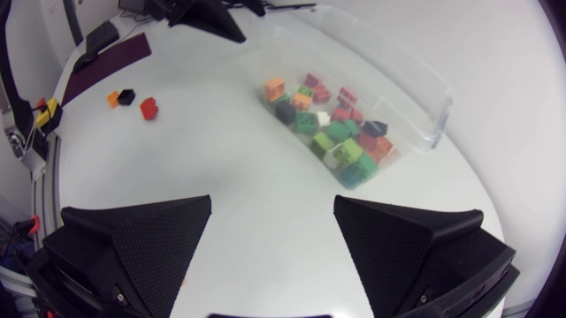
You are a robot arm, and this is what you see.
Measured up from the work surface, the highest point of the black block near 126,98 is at 23 mm.
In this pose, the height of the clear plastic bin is 178 mm.
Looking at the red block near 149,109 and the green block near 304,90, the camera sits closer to the green block.
